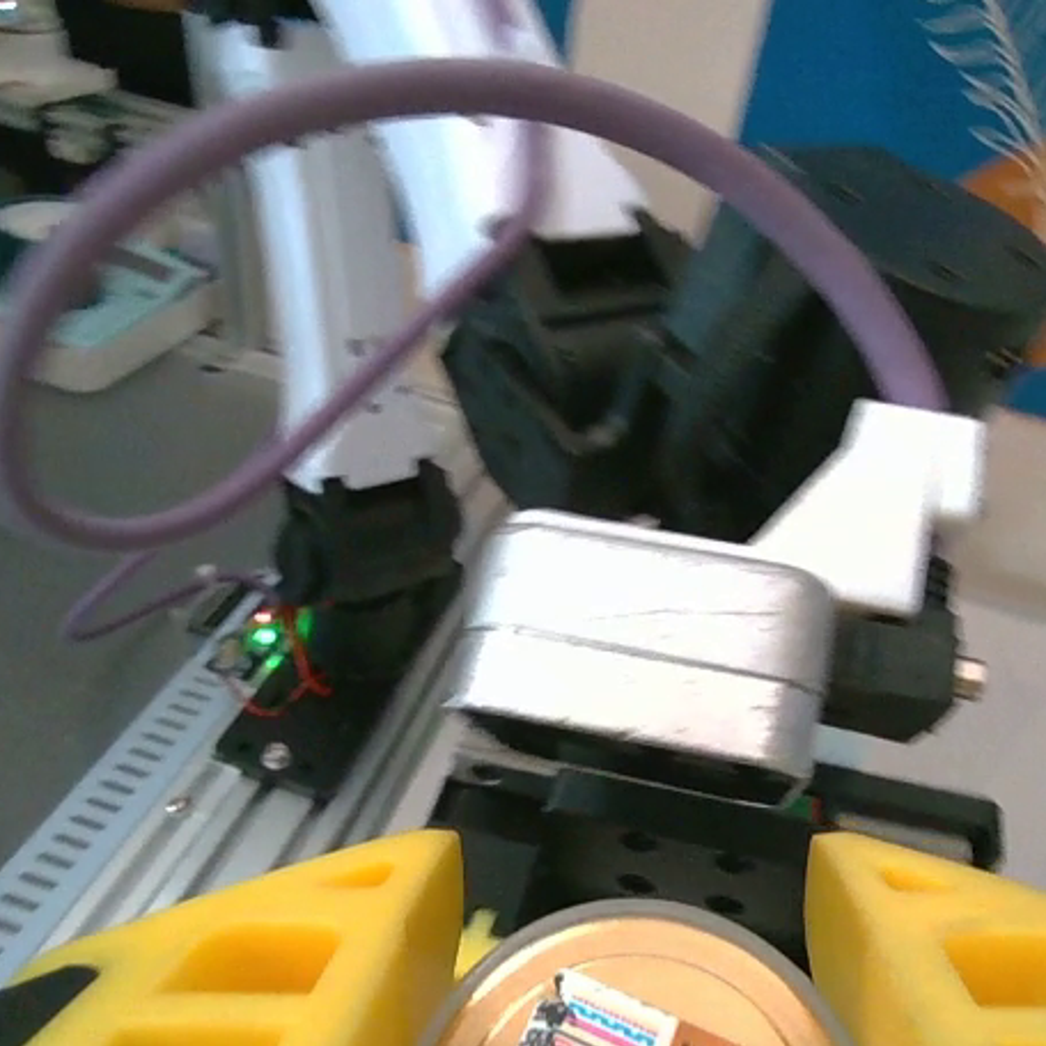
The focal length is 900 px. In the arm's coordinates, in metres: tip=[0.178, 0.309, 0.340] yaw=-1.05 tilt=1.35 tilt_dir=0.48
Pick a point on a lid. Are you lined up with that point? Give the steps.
Lid: pixel (629, 1021)
Going straight down, the gripper lands: below the image
Gap right in the image ≈ -0.002 m
Gap up in the image ≈ -0.018 m (measured parallel to the ground, though from here the point appears above the landing spot)
Image right, in the arm's axes = (cos(yaw), sin(yaw)) = (cos(-1.05), sin(-1.05)) = (0.498, -0.867)
Image up, in the arm's axes = (-sin(yaw), cos(yaw)) = (0.867, 0.498)
Move = gap right × image right + gap up × image up = -0.002 × (0.498, -0.867) + (-0.018) × (0.867, 0.498) = (-0.017, -0.007) m
Target = tip + move = (0.178, 0.309) + (-0.017, -0.007) = (0.161, 0.302) m
Length of the move = √((-0.017)² + (-0.007)²) = 0.018 m
Lined up (within 0.02 m)? 0.018 < 0.02, so yes
